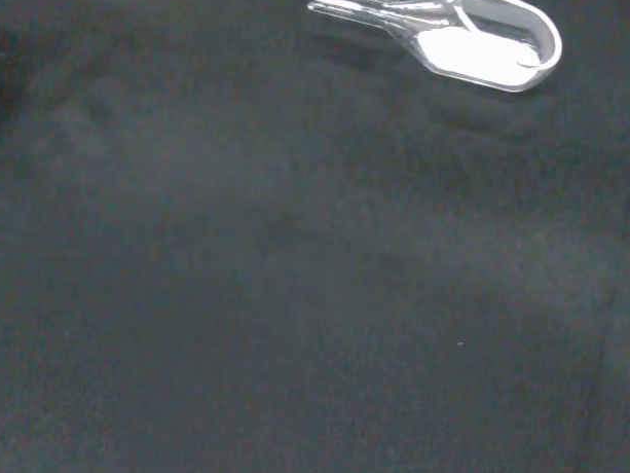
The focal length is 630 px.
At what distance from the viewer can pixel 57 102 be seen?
0.271 metres

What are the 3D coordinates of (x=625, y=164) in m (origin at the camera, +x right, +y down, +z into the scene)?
(0.119, -0.028, 0.242)

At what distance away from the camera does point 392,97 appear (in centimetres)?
26.4

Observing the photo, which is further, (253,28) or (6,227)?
(253,28)

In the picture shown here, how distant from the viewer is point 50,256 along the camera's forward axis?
0.775 feet

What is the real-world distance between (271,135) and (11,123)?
0.360ft

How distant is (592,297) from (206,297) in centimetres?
13.5

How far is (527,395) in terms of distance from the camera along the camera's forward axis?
8.00 inches

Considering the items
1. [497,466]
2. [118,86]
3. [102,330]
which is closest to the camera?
[497,466]

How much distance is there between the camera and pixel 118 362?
215mm

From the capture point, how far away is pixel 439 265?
0.741ft

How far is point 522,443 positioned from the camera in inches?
7.74

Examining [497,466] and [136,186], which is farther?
[136,186]

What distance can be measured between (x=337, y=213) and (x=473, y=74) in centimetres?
8.5

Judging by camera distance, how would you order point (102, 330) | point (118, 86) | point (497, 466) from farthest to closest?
point (118, 86), point (102, 330), point (497, 466)

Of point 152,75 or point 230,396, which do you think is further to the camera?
point 152,75

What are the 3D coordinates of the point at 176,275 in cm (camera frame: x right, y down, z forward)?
(-5.1, 1.4, 23.0)

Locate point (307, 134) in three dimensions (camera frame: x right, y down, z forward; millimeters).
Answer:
(-3, -42, 257)

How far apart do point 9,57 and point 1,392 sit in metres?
0.154

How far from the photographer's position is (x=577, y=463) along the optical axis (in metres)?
0.193

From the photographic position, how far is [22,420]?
0.682 ft

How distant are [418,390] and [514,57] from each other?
143mm

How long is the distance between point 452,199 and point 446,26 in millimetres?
79
